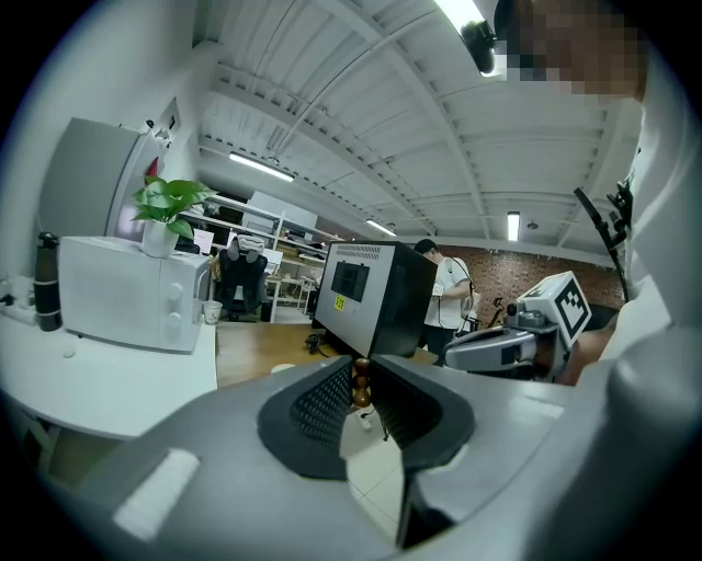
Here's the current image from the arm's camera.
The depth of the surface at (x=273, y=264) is 2.4 m.
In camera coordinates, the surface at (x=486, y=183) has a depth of 1.9 m.
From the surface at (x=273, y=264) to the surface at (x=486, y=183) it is 3.6 m.
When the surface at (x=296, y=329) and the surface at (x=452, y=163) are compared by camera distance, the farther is the surface at (x=452, y=163).
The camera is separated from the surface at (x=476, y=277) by 3.5 m.
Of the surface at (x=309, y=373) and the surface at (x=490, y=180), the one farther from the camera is the surface at (x=490, y=180).
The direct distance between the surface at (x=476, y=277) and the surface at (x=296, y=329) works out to 4.3 m.
